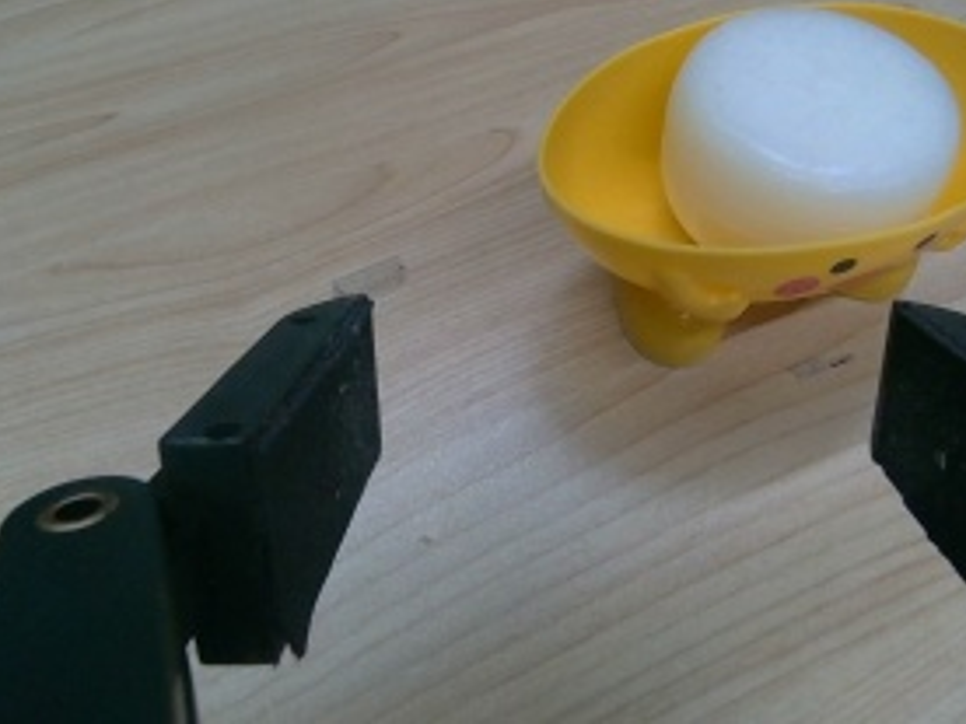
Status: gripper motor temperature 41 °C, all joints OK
> From where this photo was taken, how far away is the white block at (x=810, y=120)? No need to be exact.
16 cm
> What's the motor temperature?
The gripper motor temperature is 41 °C.
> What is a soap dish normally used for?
It holds a bar of soap and keeps it off the wet surface between uses.
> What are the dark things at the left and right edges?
Gripper fingers
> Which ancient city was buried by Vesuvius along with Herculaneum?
Pompeii
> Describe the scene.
A yellow dish with short legs and a small painted face stands on a light wood-grain surface, holding a rounded white bar that looks like soap. Two dark gripper fingers reach in from the left and right edges. A few small marks are visible on the surface.
> Can I get the width of the white block at (x=810, y=120)? No need to be exact.
6 cm
